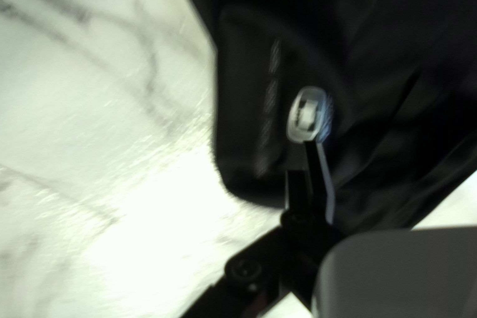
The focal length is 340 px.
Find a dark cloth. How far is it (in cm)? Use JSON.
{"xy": [394, 74], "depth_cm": 33.6}
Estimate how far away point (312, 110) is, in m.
0.265
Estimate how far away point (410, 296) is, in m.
0.064
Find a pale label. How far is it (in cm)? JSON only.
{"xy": [308, 114], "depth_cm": 26.4}
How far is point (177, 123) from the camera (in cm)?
28.4
